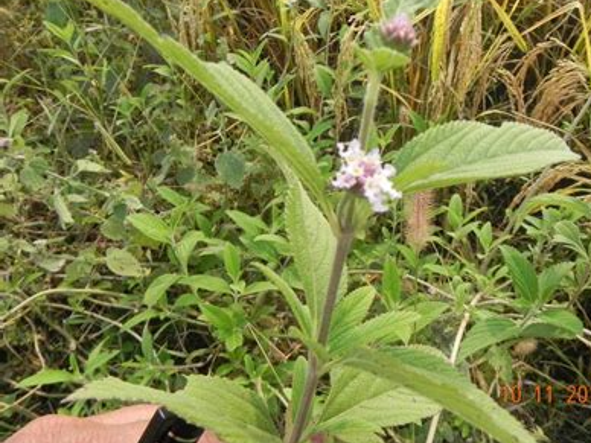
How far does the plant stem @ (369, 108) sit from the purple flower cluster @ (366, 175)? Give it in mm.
19 mm.
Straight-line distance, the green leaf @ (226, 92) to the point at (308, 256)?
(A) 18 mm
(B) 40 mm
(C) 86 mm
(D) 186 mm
C
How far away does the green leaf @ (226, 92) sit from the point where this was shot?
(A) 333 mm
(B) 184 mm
A
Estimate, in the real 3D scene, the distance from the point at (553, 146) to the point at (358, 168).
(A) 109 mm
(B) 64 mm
B
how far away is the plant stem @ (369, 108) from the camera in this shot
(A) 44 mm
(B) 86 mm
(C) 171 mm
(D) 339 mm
D
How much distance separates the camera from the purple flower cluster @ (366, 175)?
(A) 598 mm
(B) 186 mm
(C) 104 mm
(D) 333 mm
D
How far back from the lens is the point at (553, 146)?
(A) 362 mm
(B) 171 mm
A
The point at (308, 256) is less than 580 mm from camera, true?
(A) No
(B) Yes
B
